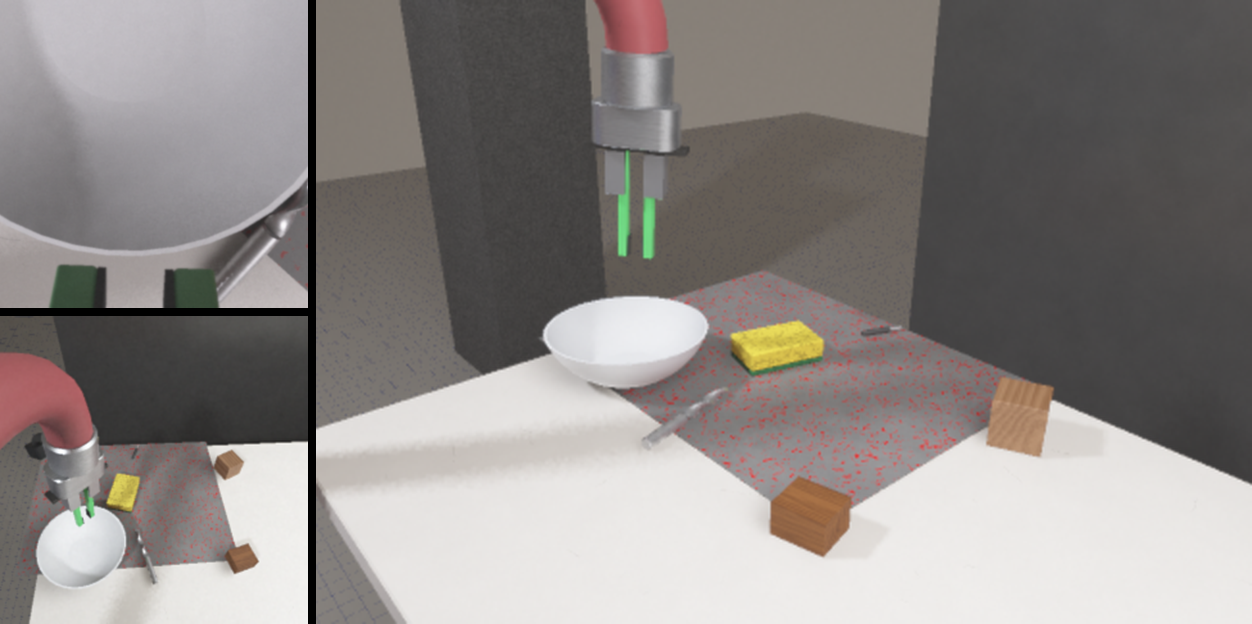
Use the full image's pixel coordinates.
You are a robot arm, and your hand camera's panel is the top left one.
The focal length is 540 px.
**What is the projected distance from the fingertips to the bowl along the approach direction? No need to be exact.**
140 millimeters.

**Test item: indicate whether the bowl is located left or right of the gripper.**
Left.

